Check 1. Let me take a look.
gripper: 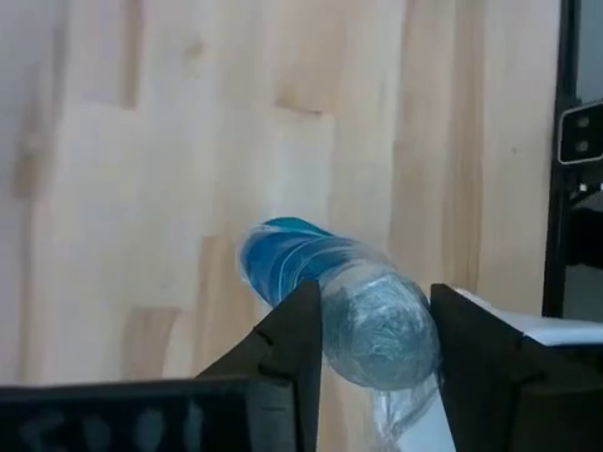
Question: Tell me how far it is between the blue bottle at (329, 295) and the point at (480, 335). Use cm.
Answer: 4.0 centimeters

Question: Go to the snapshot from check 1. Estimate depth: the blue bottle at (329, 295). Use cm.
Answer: 10.3 centimeters

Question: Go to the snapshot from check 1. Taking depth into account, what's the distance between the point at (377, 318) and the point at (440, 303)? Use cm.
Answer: 1.5 centimeters

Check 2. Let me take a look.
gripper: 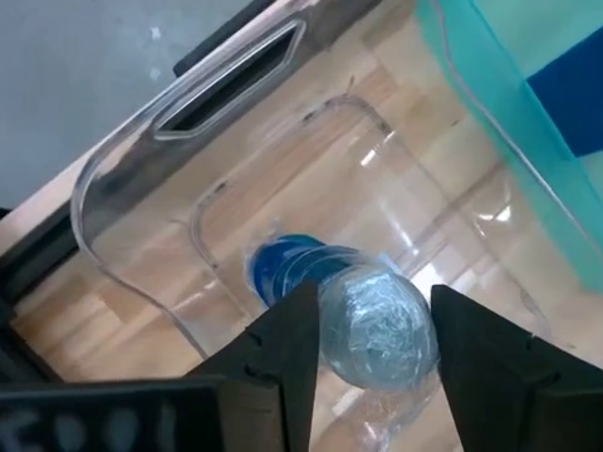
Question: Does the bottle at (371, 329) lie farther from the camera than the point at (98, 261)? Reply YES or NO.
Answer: NO

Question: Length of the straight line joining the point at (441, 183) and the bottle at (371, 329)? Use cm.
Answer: 19.7 centimeters

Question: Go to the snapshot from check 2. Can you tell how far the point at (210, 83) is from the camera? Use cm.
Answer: 16.0 centimeters

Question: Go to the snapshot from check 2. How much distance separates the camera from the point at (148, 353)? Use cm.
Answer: 25.6 centimeters

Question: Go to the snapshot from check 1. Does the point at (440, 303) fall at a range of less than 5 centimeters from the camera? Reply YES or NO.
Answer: NO

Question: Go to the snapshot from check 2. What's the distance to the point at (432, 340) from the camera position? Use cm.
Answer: 9.1 centimeters

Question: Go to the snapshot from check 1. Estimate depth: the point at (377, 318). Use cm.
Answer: 9.4 centimeters

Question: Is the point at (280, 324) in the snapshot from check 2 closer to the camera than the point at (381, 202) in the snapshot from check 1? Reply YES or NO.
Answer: YES

